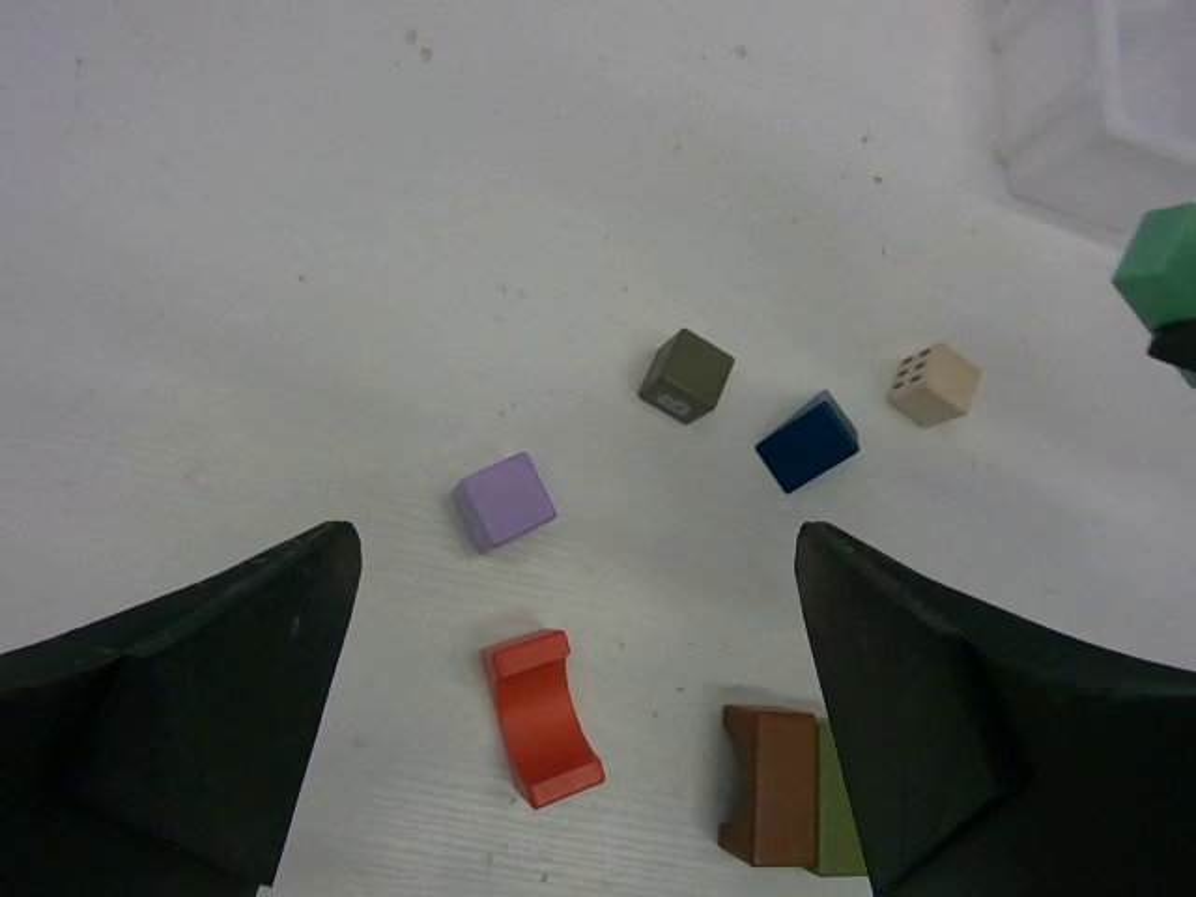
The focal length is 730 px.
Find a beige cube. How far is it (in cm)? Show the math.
Position in the image: (937, 382)
Edges: (902, 364), (969, 408)
Span in the image = sqrt((969 - 902)^2 + (408 - 364)^2) = 80 px
Actual span: about 4.0 cm
Depth = focal length * actual span / span in the image = 730 * 4.0 / 80 = 36.5 cm
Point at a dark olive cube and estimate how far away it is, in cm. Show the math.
Position in the image: (692, 369)
Edges: (667, 412), (708, 342)
Span in the image = sqrt((708 - 667)^2 + (412 - 342)^2) = 81 px
Actual span: about 3.6 cm
Depth = focal length * actual span / span in the image = 730 * 3.6 / 81 = 32.4 cm
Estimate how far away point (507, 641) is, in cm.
29.0
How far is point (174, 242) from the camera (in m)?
0.292
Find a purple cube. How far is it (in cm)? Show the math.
Position in the image: (499, 499)
Edges: (486, 470), (519, 535)
Span in the image = sqrt((519 - 486)^2 + (535 - 470)^2) = 73 px
Actual span: about 2.8 cm
Depth = focal length * actual span / span in the image = 730 * 2.8 / 73 = 28.0 cm
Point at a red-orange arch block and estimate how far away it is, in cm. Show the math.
Position in the image: (554, 761)
Edges: (520, 637), (564, 796)
Span in the image = sqrt((564 - 520)^2 + (796 - 637)^2) = 165 px
Actual span: about 6.0 cm
Depth = focal length * actual span / span in the image = 730 * 6.0 / 165 = 26.5 cm
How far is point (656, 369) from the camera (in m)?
0.331
